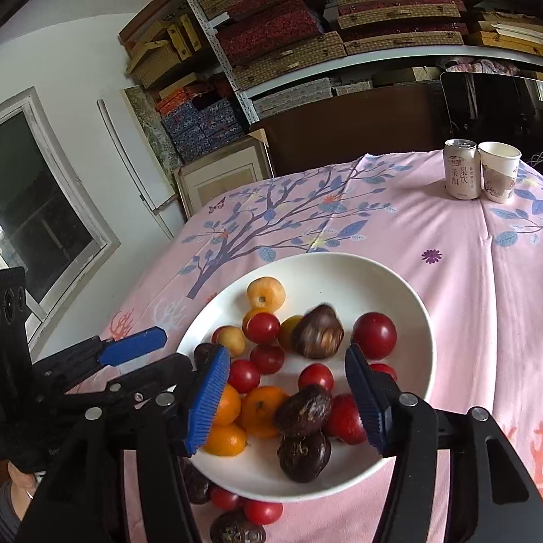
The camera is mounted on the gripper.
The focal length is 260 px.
the dark brown fruit at 318,334 width (real) (millimetres):
45
less depth (the pink printed cloth vs the paper cup):
pink printed cloth
farther from camera (the dark brown fruit at 318,334 vs the white plate):
white plate
camera range to the tomato at 373,332 (millimetres):
194
